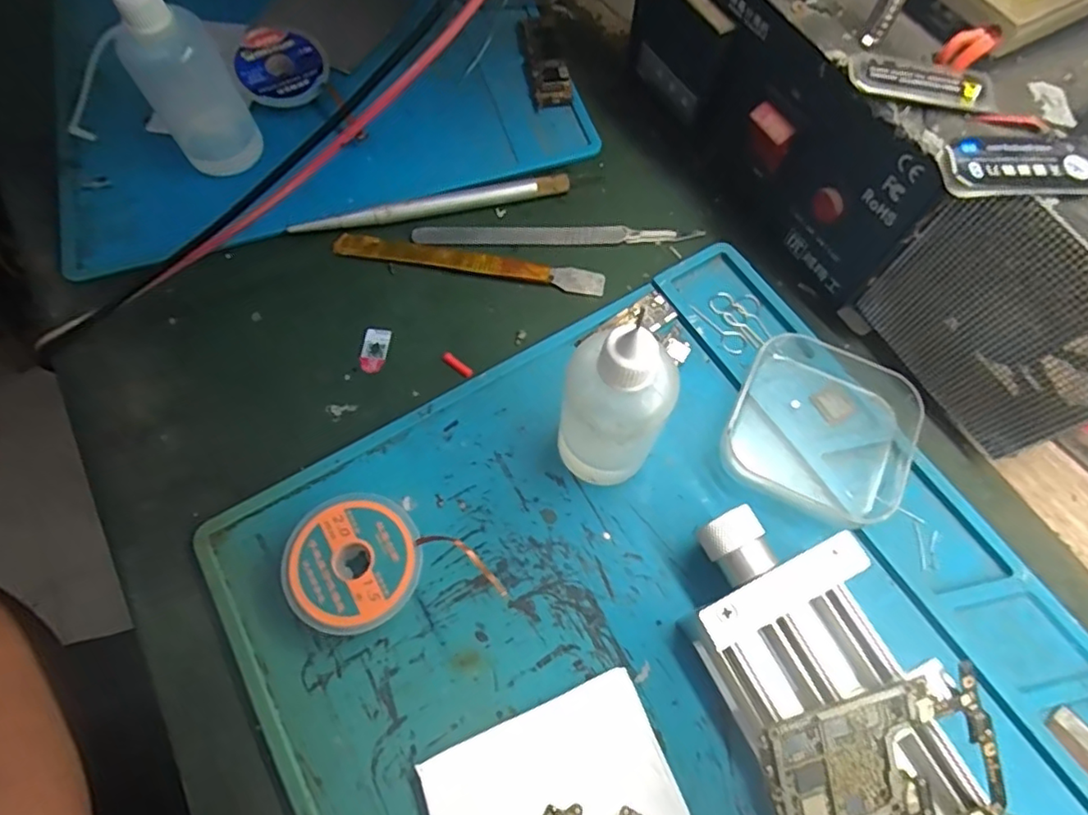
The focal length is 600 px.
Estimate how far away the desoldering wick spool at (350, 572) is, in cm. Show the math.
Opposite edges: (280, 564), (421, 564)
Physical span parallel to the image plane ≈ 4.9 cm
Apparent span = 421 - 280 = 141 px
Distance = focal length × physical span / apparent span = 600 × 4.9 / 141 = 20.9 cm
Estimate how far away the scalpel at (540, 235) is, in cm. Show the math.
Opposite edges: (410, 235), (703, 235)
Physical span parallel to the image plane ≈ 13.3 cm
Apparent span = 703 - 410 = 293 px
Distance = focal length × physical span / apparent span = 600 × 13.3 / 293 = 27.2 cm
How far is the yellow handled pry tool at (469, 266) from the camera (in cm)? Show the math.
Opposite edges: (335, 240), (604, 285)
Physical span parallel to the image plane ≈ 12.0 cm
Apparent span = √((604 - 335)² + (285 - 240)²) = 273 px
Distance = focal length × physical span / apparent span = 600 × 12.0 / 273 = 26.4 cm
